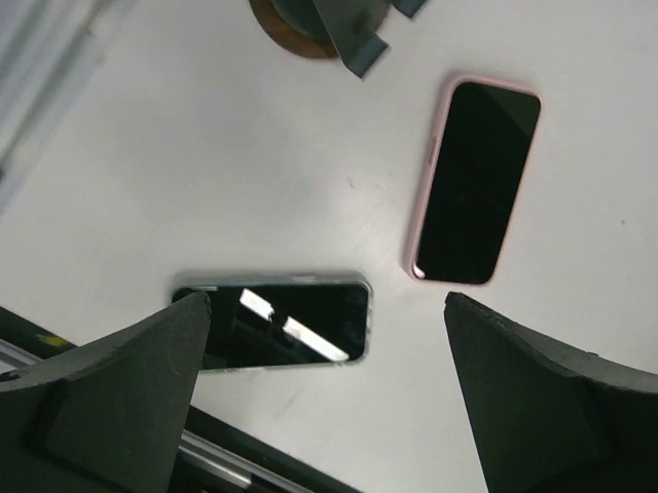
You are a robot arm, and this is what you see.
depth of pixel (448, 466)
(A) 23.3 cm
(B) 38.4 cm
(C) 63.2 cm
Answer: B
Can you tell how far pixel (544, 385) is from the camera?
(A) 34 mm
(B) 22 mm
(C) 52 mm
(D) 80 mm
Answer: D
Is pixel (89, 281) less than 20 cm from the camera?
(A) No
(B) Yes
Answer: A
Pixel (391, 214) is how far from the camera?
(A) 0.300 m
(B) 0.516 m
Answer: A
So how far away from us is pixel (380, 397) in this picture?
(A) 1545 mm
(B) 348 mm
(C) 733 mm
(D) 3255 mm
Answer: B
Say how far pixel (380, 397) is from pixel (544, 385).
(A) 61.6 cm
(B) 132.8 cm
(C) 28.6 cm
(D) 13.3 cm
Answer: C
